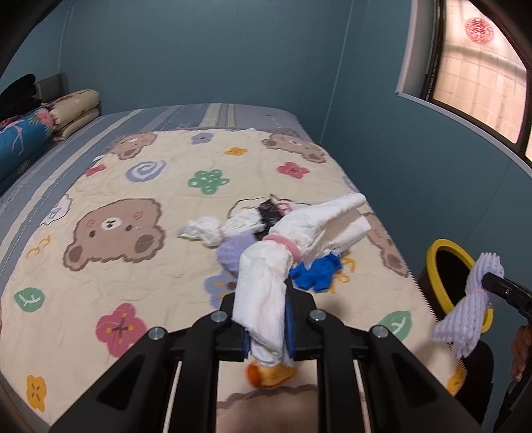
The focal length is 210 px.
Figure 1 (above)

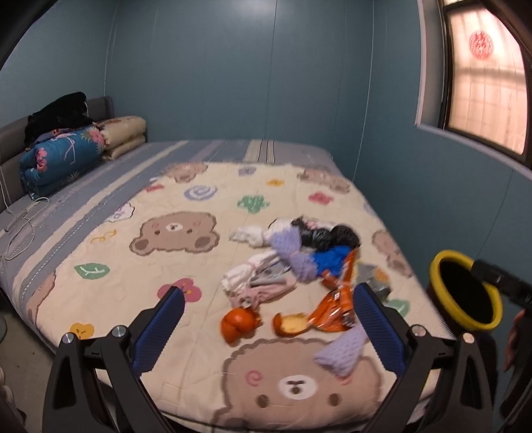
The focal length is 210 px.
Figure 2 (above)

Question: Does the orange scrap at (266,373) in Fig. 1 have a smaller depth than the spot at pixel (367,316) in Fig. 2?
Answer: no

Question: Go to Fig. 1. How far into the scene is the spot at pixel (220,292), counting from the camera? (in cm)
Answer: 27.1

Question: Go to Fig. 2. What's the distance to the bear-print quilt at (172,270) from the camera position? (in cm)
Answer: 38.4

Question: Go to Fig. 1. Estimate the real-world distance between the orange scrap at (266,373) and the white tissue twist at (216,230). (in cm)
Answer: 22.3

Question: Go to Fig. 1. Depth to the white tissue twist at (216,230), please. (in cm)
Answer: 32.1

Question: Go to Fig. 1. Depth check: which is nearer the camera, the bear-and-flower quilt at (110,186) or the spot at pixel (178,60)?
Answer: bear-and-flower quilt at (110,186)

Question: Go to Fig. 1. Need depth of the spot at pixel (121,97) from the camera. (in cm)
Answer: 117.6

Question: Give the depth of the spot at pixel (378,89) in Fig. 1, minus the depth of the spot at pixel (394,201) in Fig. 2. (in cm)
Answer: -26.7

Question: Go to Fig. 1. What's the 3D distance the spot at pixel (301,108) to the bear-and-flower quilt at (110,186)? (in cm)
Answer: 154.8

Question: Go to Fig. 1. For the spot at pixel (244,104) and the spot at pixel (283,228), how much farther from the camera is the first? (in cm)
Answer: 130.6

